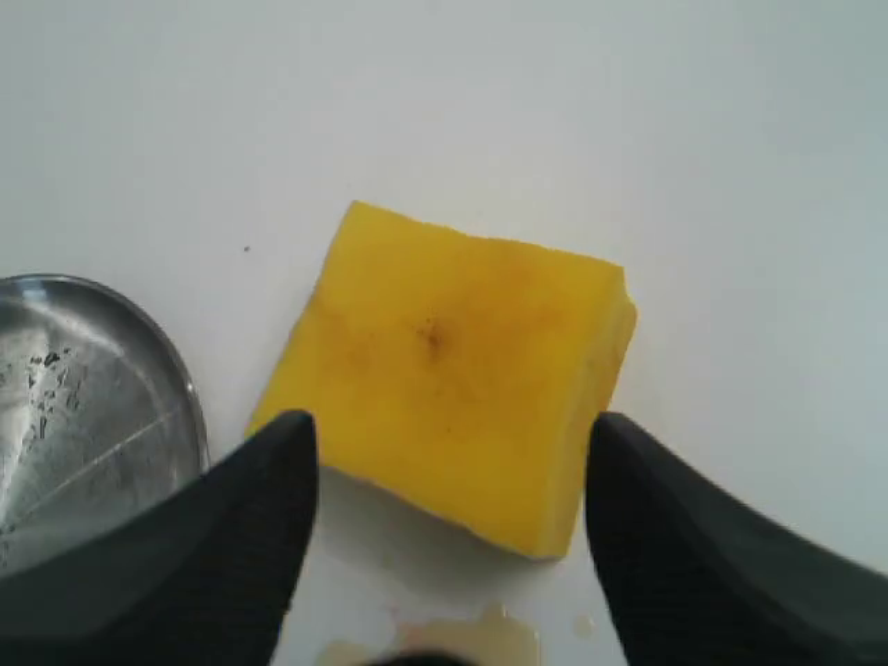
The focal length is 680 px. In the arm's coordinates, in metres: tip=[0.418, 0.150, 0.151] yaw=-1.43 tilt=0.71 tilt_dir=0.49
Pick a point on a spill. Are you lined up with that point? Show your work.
Spill: at (448, 641)
Going straight down, the gripper lands at: (534, 509)
Gap right in the image ≈ -0.044 m
Gap up in the image ≈ -0.049 m
Image right, in the arm's axes = (cos(yaw), sin(yaw)) = (cos(-1.43), sin(-1.43)) = (0.140, -0.990)
Image up, in the arm's axes = (-sin(yaw), cos(yaw)) = (0.990, 0.140)
Move = gap right * image right + gap up * image up = -0.044 * (0.140, -0.990) + (-0.049) * (0.990, 0.140) = (-0.055, 0.037) m
Target = tip + move = (0.418, 0.150) + (-0.055, 0.037) = (0.363, 0.187) m
Distance to move = sqrt((-0.055)^2 + 0.037^2) = 0.066 m
Lined up (within 0.02 m)? 0.066 >= 0.02, so no
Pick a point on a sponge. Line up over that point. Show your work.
Sponge: at (451, 360)
Going straight down, the gripper lands at: (534, 509)
Gap right in the image ≈ -0.029 m
Gap up in the image ≈ 0.051 m
Image right, in the arm's axes = (cos(yaw), sin(yaw)) = (cos(-1.43), sin(-1.43)) = (0.140, -0.990)
Image up, in the arm's axes = (-sin(yaw), cos(yaw)) = (0.990, 0.140)
Move = gap right * image right + gap up * image up = -0.029 * (0.140, -0.990) + 0.051 * (0.990, 0.140) = (0.046, 0.036) m
Target = tip + move = (0.418, 0.150) + (0.046, 0.036) = (0.464, 0.186) m
Distance to move = sqrt(0.046^2 + 0.036^2) = 0.058 m
Lined up before the move (within 0.02 m)? 0.058 >= 0.02, so no
